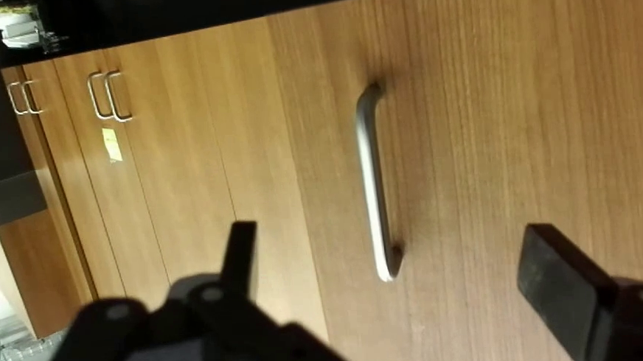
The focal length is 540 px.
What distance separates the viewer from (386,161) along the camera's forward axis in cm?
60.0

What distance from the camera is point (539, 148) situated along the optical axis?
0.470 metres

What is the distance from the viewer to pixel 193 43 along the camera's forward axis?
81.7 centimetres

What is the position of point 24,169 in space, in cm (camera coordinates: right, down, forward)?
(-98.3, -3.6, 174.5)

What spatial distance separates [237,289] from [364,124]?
1.515 ft

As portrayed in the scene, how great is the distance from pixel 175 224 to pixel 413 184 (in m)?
0.636

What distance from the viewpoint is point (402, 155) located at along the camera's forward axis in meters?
0.581

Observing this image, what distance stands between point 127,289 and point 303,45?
3.459 ft

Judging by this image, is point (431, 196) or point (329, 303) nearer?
point (431, 196)

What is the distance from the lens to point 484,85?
0.488 meters

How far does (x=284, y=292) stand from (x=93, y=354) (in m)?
0.772

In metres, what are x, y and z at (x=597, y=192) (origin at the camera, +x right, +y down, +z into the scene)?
(0.221, 0.010, 0.446)

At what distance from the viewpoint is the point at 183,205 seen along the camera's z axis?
102.0 centimetres

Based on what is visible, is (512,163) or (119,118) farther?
(119,118)

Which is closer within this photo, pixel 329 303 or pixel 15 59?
pixel 329 303

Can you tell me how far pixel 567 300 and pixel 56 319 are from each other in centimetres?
203.3

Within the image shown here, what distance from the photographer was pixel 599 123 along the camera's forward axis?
42.7 centimetres

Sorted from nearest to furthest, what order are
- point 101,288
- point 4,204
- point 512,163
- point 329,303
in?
point 512,163, point 329,303, point 101,288, point 4,204

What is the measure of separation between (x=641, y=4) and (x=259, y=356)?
399 mm

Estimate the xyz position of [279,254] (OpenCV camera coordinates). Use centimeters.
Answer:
(-6.4, 11.4, 82.6)

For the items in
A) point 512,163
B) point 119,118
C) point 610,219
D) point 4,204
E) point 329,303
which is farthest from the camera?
point 4,204

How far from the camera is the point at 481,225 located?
1.769ft

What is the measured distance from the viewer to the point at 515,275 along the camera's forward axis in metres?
0.531
